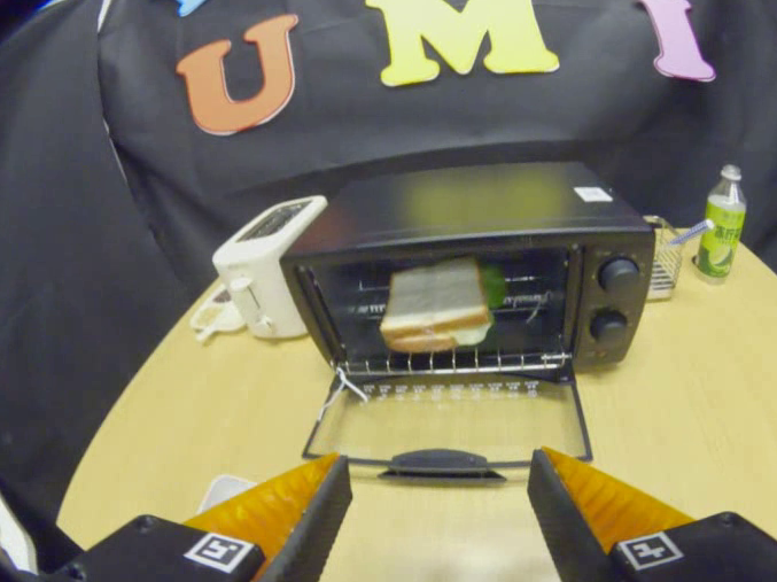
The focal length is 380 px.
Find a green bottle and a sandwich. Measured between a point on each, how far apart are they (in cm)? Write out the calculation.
Green bottle: at (720, 227), depth ~ 39.4 cm
Sandwich: at (437, 304), depth ~ 33.2 cm
Offset in the image plane ~ 40.5 cm
Depth offset = 39.4 - 33.2 = 6.2 cm
Straight-line distance = sqrt(offset in the image plane**2 + depth offset**2) = sqrt(40.5**2 + 6.2**2) = 41.0 cm
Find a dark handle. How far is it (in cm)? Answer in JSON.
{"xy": [437, 463], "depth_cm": 27.5}
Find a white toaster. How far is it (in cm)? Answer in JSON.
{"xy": [261, 268], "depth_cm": 41.4}
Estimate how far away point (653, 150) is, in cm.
60.1
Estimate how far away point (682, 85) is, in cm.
49.8
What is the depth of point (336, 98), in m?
0.571
